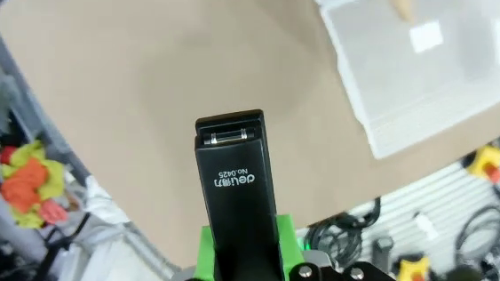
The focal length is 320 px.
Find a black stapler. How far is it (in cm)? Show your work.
Location: (238, 224)
Edges: (211, 232), (278, 223)
Apparent span = √((278 - 211)² + (232 - 223)²) = 68 px
True span ≈ 2.8 cm
Depth = focal length × true span / apparent span = 320 × 2.8 / 68 = 13.2 cm
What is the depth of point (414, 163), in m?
0.481
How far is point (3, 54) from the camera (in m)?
1.250
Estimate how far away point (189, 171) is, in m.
0.472
